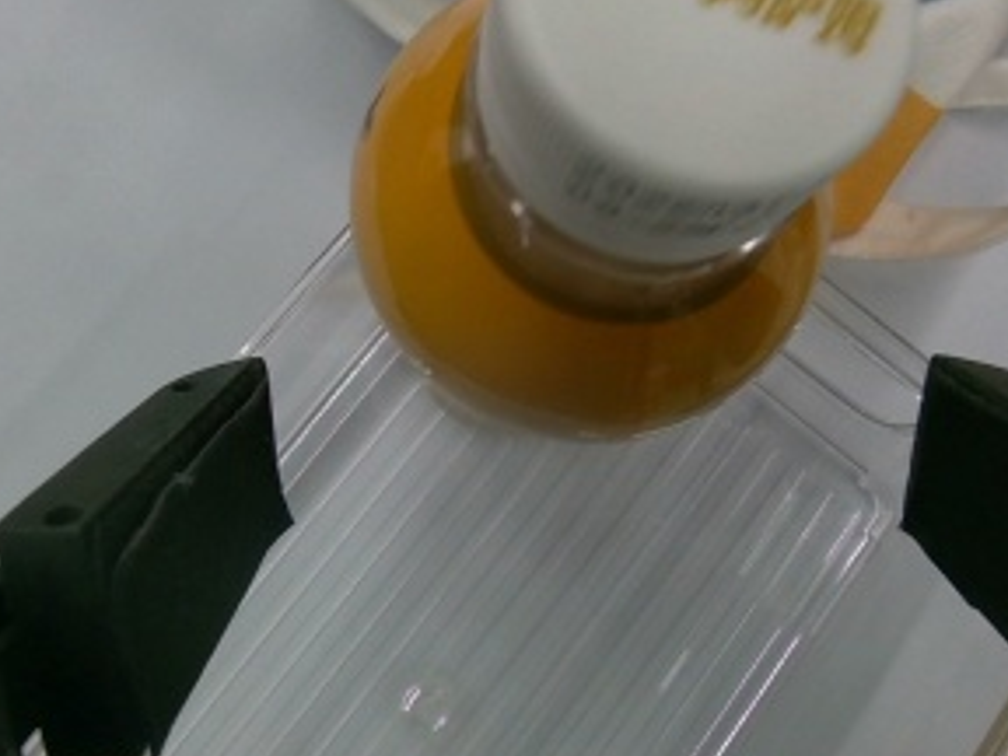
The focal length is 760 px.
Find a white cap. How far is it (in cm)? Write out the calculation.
Location: (694, 50)
Edges: (477, 94), (901, 94)
Size in pixels = 901 - 477 = 424 px
True size ≈ 2.9 cm
Depth = focal length * true size / size in pixels = 760 * 2.9 / 424 = 5.2 cm
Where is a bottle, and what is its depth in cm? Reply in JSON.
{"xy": [624, 110], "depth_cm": 4.8}
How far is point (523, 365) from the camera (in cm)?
8.2
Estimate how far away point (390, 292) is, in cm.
8.6
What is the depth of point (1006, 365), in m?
0.230
